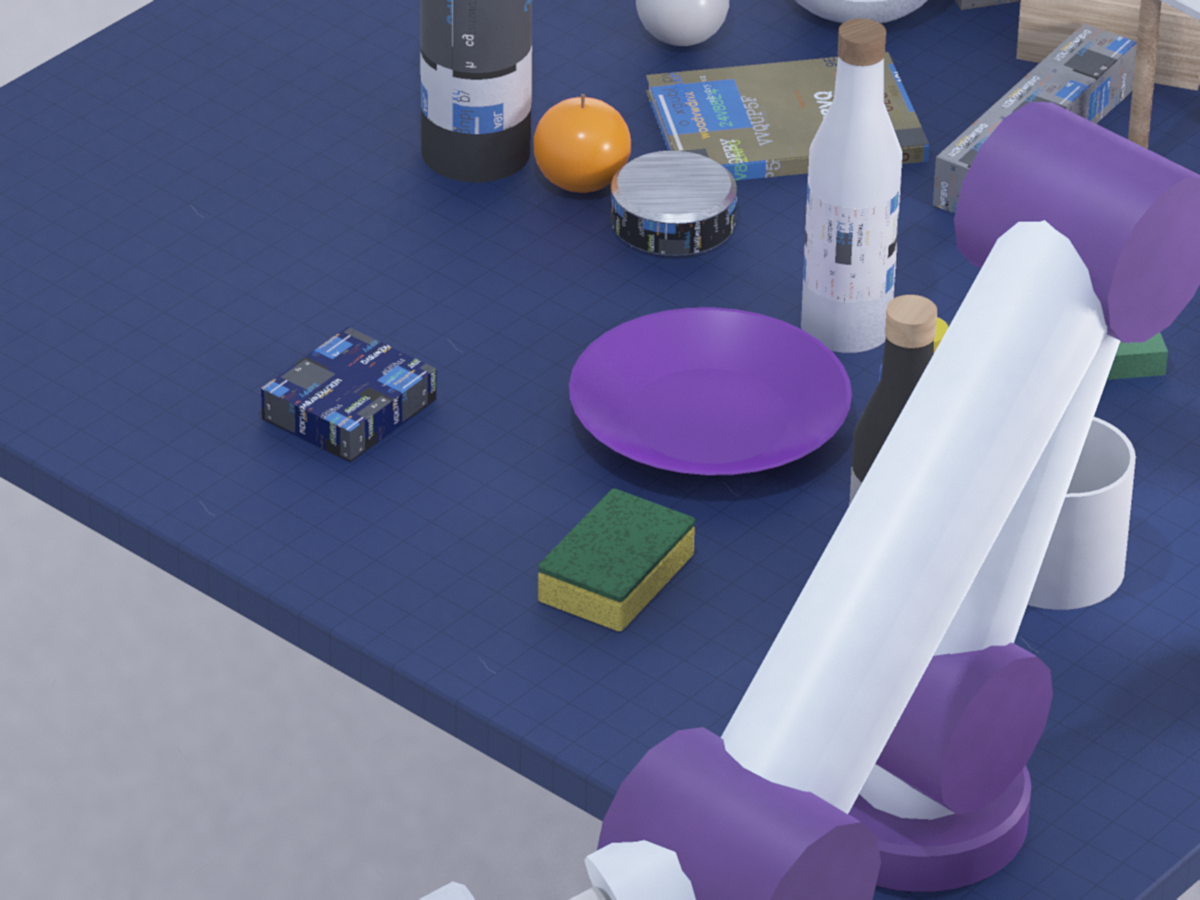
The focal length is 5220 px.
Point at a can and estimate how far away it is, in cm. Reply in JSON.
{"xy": [673, 203], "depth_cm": 351.0}
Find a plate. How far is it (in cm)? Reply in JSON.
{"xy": [710, 391], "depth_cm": 339.2}
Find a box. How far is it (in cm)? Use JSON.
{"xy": [348, 394], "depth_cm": 334.5}
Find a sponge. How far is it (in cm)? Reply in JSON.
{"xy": [616, 559], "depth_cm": 320.8}
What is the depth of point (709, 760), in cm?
270.7
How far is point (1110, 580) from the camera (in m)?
3.227
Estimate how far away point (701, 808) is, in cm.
268.4
